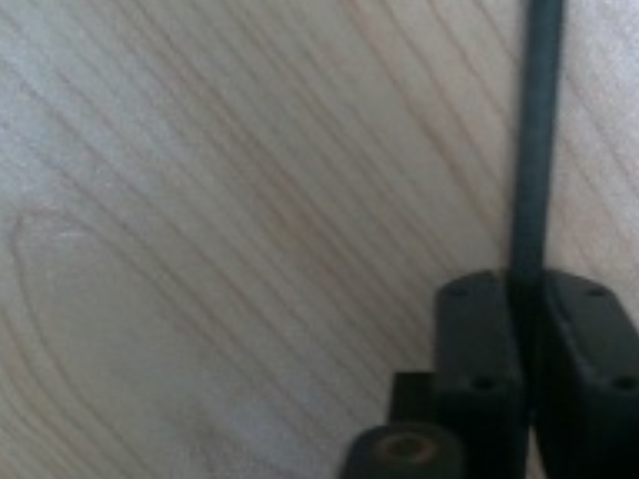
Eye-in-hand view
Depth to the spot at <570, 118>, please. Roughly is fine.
10 centimeters

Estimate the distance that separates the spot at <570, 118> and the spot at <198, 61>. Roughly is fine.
5 centimeters

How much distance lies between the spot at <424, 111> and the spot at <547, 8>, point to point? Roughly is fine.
2 centimeters

